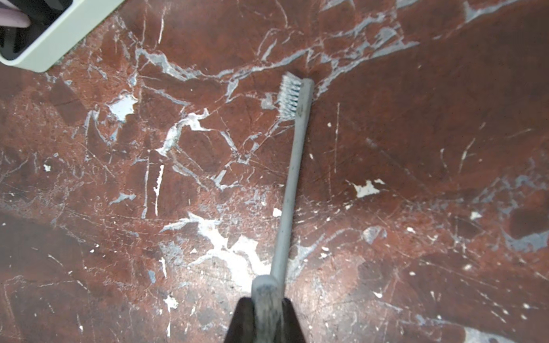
The spot at column 503, row 144 is at a depth of 13.2 cm.
The camera is separated from the spot at column 492, row 325 by 14.4 cm.
Looking through the camera, the spot at column 287, row 144 is about 15.2 cm away.
The image puts the spot at column 529, row 66 at a depth of 12.6 cm.
The spot at column 512, row 168 sits 13.3 cm from the camera.
Going straight from the spot at column 287, row 144 to the spot at column 409, row 87 covers 6.7 cm.
The distance between the lens and the spot at column 243, row 124 is 15.5 cm.
